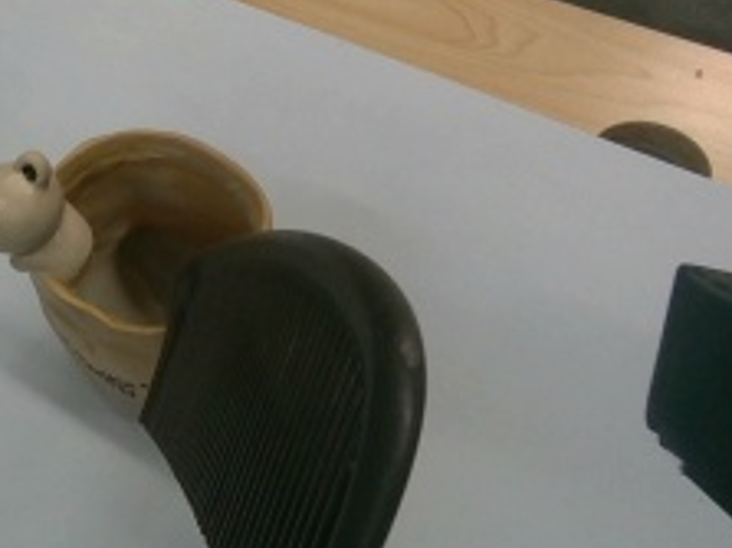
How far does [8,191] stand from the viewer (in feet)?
0.577

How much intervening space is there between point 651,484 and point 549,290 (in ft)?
0.244

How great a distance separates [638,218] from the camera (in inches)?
12.01

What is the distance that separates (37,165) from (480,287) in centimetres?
17.3

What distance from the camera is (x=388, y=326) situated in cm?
8.6

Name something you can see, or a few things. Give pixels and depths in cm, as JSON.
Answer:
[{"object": "black ribbed comb", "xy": [293, 428], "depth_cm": 9.8}]

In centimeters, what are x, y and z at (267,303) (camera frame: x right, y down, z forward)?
(-1.7, 0.5, 11.9)

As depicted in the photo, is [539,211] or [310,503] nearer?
[310,503]

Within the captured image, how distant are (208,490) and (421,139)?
23.3cm

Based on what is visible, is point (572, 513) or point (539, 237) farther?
point (539, 237)

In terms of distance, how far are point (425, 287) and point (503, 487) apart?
0.256 feet

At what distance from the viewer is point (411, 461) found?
0.080 m

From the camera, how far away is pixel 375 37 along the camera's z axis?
38.6 cm

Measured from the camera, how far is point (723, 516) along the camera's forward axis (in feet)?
0.813

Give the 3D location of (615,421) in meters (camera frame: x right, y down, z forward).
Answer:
(0.082, 0.050, 0.262)

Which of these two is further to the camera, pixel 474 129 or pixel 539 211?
pixel 474 129

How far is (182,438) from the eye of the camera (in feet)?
0.447

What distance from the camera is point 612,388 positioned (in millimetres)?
268
